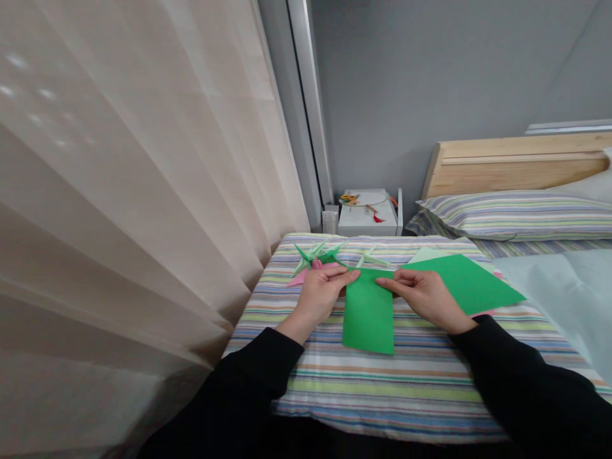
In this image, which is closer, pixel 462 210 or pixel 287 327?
pixel 287 327

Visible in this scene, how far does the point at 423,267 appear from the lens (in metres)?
0.402

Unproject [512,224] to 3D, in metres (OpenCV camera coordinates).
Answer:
(0.723, -0.022, 0.623)

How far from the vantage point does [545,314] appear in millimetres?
364

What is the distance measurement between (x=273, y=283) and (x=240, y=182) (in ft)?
0.905

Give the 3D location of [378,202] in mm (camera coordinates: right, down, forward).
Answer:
(366, -183, 987)

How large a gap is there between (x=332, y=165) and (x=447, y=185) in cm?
64.7

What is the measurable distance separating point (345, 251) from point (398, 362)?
11.11 inches

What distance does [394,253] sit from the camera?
0.455 m

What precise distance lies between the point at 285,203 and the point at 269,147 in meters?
0.189

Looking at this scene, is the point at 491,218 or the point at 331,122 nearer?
the point at 491,218

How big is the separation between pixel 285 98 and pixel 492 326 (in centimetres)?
82.2

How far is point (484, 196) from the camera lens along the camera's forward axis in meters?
0.712

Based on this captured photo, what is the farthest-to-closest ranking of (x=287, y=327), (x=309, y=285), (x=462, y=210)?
1. (x=462, y=210)
2. (x=309, y=285)
3. (x=287, y=327)

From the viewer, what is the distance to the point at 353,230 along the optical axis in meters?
0.821

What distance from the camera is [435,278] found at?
10.43 inches

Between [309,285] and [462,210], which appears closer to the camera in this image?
[309,285]

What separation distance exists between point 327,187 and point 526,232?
32.00 inches

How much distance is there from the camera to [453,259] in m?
0.402

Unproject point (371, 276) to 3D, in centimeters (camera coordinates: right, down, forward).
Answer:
(10.5, 9.9, 30.8)

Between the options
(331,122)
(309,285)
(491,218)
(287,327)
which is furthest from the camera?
(331,122)

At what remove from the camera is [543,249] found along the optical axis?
65.5 centimetres

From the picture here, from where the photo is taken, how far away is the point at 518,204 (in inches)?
26.69
